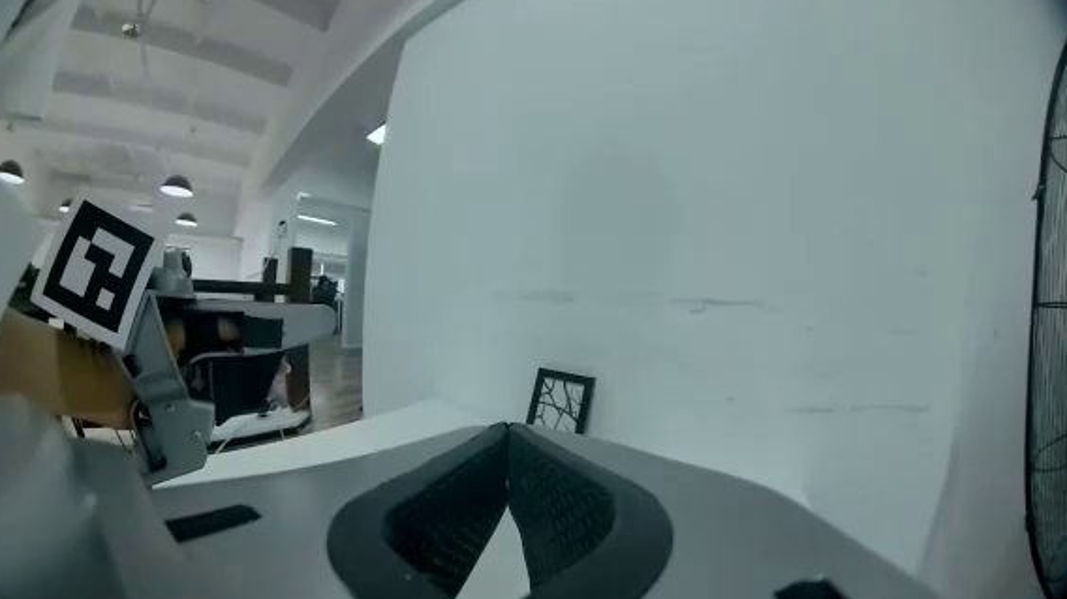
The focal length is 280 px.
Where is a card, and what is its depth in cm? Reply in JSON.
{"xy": [560, 402], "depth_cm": 48.7}
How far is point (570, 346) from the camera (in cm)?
50.8
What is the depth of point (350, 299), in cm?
448.5
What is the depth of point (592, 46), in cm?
50.5
